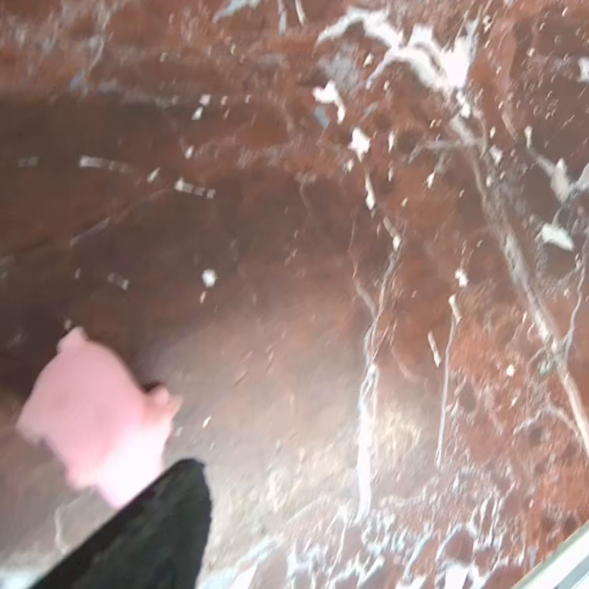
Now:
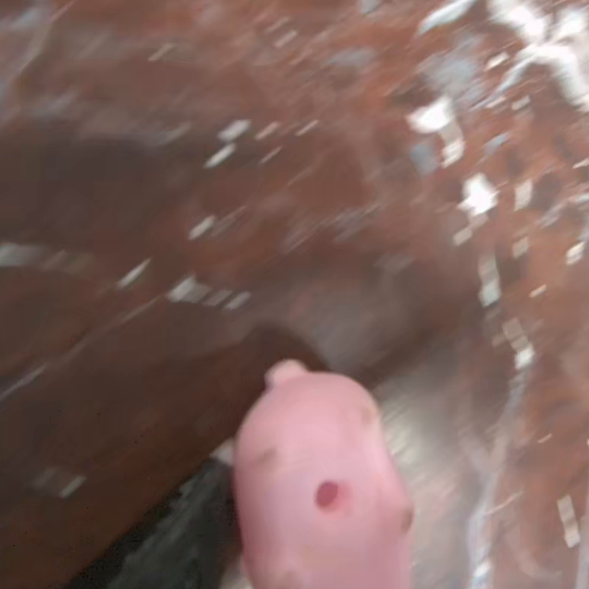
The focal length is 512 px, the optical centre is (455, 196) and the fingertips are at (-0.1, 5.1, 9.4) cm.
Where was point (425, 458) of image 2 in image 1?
[331, 295]
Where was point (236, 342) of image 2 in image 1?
[212, 216]
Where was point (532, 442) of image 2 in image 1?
[404, 295]
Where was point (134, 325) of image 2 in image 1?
[155, 202]
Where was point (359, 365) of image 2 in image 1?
[286, 235]
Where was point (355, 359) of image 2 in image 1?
[284, 232]
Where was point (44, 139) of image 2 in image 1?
[105, 102]
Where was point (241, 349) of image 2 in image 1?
[214, 220]
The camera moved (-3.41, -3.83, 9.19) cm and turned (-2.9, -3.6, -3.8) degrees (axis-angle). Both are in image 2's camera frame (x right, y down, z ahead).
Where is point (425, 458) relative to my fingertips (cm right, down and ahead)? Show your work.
Same point in image 1: (331, 295)
Lens distortion: small
Corrected for the turn = (331, 295) rotated by (2.9, 3.6, 3.8) degrees = (360, 260)
Disparity in y = 260 - 458 = -198 px
Pixels from centre = 260 - 196 = 64 px
Depth = (focal length * move down - pixels from centre * move ahead) / disparity = (512 * (-3.83) - 64 * 9.19) / (-198) = (-1960.96 - 588.16) / (-198) = -2549.12 / (-198) = 12.9 cm
Right of the camera: about -0.8 cm
Down from the camera: about 6.2 cm
Offset = (right, down, depth) - fingertips = (-0.8, 6.2, 12.9) - (-0.1, 5.1, 9.4) = (-0.7, 1.1, 3.5) cm
Between the fingers? no
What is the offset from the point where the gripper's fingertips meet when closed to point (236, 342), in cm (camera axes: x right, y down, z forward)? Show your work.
Same point in image 1: (212, 216)
Lens distortion: small
Corrected for the turn = (212, 216) rotated by (2.9, 3.6, 3.8) degrees = (250, 175)
Disparity in y = 175 - 342 = -167 px
Pixels from centre = 175 - 196 = -21 px
Depth = (focal length * move down - pixels from centre * move ahead) / disparity = (512 * (-3.83) - (-21) * 9.19) / (-167) = (-1960.96 - (-192.99)) / (-167) = -1767.97 / (-167) = 10.6 cm
Right of the camera: about -4.5 cm
Down from the camera: about 2.8 cm
Offset = (right, down, depth) - fingertips = (-4.5, 2.8, 10.6) - (-0.1, 5.1, 9.4) = (-4.4, -2.3, 1.2) cm
Between the fingers? no
